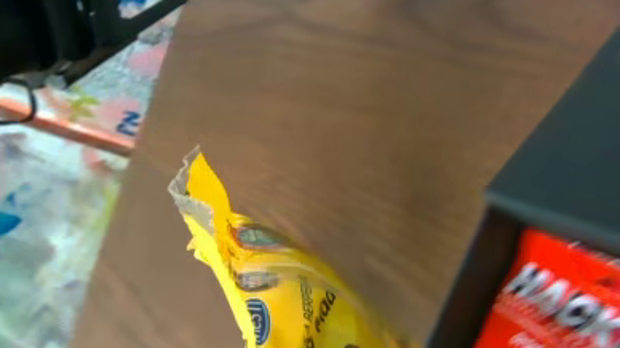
From where this photo was taken, how far away is pixel (357, 177)? No need to be exact.
50 cm

Depth-wise, how much farther is pixel (61, 122) than pixel (456, 222)? No need to be exact.
64 cm

How far does pixel (603, 101) lie from the point of view of this shot? No need to be exact.
32 cm

What's the camera depth reading for pixel (542, 125)? No need to be exact.
33 cm

Please report the distance between the lens and pixel (219, 5). No need to be exact.
81 cm

Estimate the distance that separates pixel (542, 125) and pixel (82, 158). No need to be exact.
100 cm

